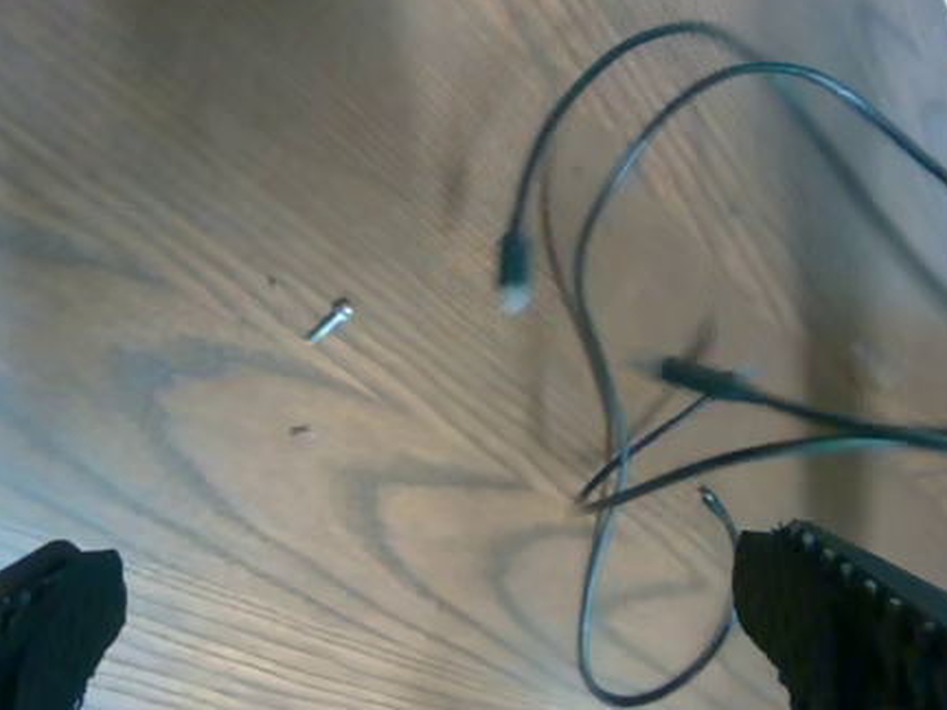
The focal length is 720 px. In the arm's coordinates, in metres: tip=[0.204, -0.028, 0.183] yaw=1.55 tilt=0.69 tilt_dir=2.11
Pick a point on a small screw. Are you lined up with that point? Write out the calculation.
Small screw: at (340, 312)
Going straight down, the gripper lands at: (102, 358)
Error right in the picture ~ 0.095 m
Error up in the picture ~ 0.012 m
Picture right, in the arm's axes = (cos(yaw), sin(yaw)) = (cos(1.55), sin(1.55)) = (0.021, 1.000)
Picture up, in the arm's axes = (-sin(yaw), cos(yaw)) = (-1.000, 0.021)
Move = error right * picture right + error up * picture up = 0.095 * (0.021, 1.000) + 0.012 * (-1.000, 0.021) = (-0.010, 0.095) m
New position = tip + move = (0.204, -0.028) + (-0.010, 0.095) = (0.194, 0.067) m
Length of the move = sqrt((-0.010)**2 + 0.095**2) = 0.096 m
Lined up (within 0.02 m)? 0.096 >= 0.02, so no
